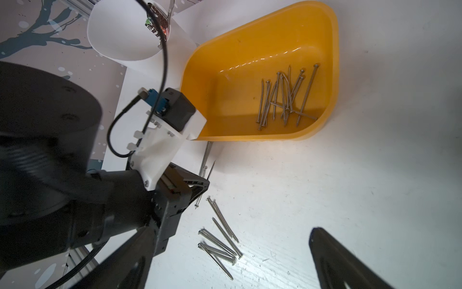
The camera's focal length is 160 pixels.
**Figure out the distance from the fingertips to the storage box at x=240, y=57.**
I'd put it at 28.1 centimetres.

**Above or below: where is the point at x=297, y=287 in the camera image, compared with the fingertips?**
The point at x=297, y=287 appears below the fingertips in the camera image.

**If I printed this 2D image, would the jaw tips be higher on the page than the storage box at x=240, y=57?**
No.

